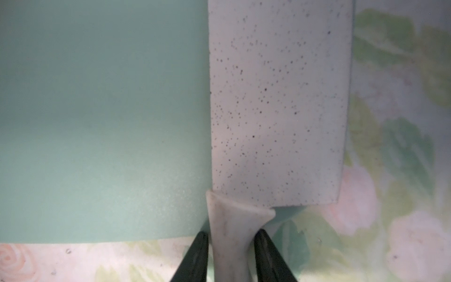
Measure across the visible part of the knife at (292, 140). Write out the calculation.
Actual span ≈ 7.1 cm
Edge pixels: (211, 140), (344, 141)
Apparent span = sqrt((344 - 211)^2 + (141 - 140)^2) = 133 px
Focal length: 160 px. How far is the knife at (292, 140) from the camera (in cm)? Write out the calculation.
Depth = focal length * actual span / apparent span = 160 * 7.1 / 133 = 8.5 cm
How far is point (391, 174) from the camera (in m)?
0.087
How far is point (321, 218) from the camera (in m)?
0.093
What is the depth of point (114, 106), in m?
0.090
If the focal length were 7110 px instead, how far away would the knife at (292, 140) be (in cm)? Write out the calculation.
Depth = focal length * actual span / apparent span = 7110 * 7.1 / 133 = 379.6 cm
